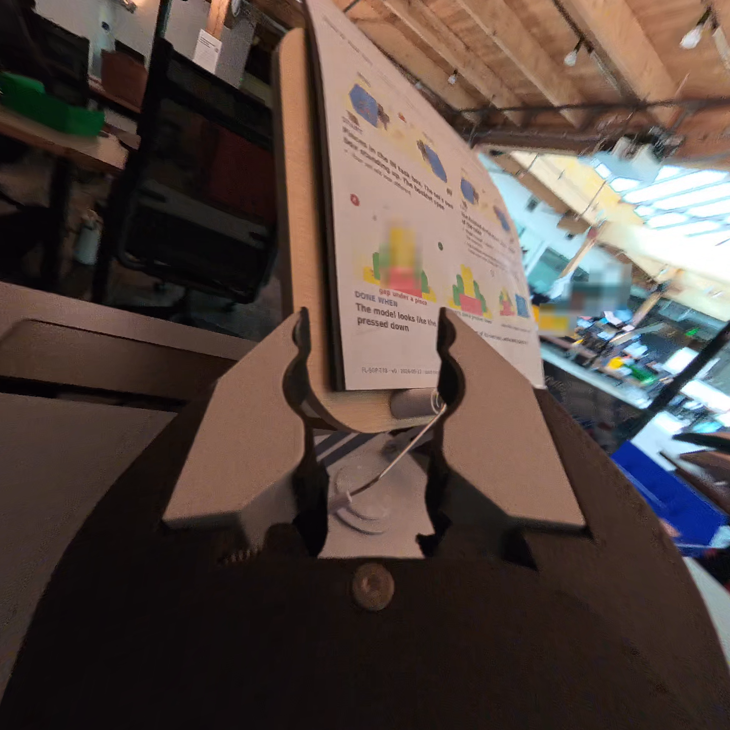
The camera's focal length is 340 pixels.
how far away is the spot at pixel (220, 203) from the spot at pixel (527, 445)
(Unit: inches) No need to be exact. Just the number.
52

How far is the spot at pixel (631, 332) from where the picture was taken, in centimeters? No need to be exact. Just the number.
309

